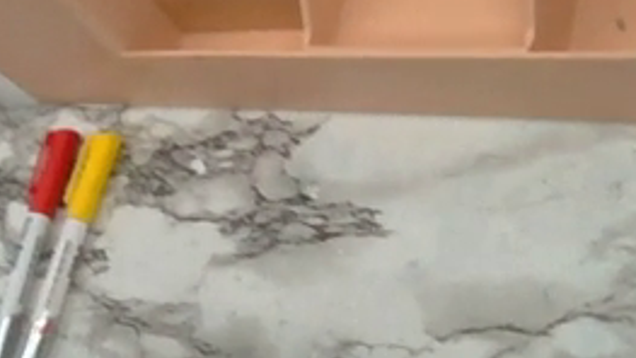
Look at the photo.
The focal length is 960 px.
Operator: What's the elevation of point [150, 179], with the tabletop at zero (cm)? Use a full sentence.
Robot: Measured up from the tabletop, point [150, 179] is at 0.0 cm.
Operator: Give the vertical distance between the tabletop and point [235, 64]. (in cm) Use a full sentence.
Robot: Measured up from the tabletop, point [235, 64] is at 3.4 cm.
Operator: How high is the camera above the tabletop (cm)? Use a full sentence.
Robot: The camera is 30.8 cm above the tabletop.
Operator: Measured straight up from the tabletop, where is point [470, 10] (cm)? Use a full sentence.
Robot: Measured up from the tabletop, point [470, 10] is at 2.5 cm.
